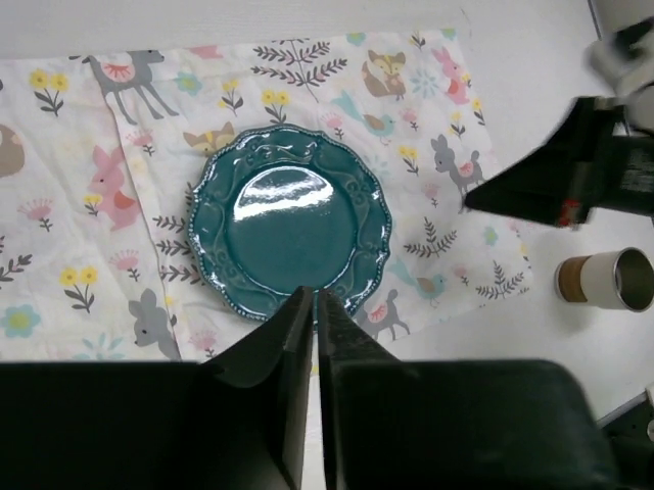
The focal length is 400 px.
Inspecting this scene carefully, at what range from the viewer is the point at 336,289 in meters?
0.406

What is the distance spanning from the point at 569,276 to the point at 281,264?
37.8cm

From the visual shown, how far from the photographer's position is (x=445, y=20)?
20.24 inches

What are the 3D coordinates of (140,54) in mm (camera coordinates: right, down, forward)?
(-178, -184, 371)

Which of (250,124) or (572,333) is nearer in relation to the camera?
(250,124)

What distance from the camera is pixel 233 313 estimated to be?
14.69 inches

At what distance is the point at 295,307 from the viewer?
11.9cm

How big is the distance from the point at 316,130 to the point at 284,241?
12.6 cm

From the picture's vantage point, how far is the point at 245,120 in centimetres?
40.2

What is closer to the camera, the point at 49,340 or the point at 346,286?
the point at 49,340

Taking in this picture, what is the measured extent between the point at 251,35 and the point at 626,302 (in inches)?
20.69

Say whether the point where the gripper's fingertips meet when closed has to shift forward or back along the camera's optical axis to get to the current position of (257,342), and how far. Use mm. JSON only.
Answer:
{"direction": "back", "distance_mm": 58}

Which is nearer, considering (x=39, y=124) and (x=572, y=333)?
(x=39, y=124)

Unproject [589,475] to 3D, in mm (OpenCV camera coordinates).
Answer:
(19, 16, 29)

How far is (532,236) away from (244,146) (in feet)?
1.267

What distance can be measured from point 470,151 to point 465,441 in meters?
0.520

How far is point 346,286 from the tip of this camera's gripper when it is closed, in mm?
260

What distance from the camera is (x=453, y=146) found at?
493mm

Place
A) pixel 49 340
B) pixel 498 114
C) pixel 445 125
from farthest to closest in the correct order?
pixel 498 114 → pixel 445 125 → pixel 49 340

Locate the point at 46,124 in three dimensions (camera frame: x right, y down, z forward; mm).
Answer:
(-242, -108, 338)

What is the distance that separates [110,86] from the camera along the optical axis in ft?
1.178

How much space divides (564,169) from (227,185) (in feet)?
0.938

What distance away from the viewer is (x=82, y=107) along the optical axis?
0.349 m

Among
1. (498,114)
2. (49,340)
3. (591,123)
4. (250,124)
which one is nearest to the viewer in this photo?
(591,123)

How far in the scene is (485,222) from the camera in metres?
0.498

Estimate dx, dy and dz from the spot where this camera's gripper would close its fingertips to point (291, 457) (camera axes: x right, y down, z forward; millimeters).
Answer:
(-2, 27, -66)

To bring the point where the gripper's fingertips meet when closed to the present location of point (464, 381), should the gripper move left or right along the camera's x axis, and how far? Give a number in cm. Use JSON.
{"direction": "right", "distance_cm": 1.7}
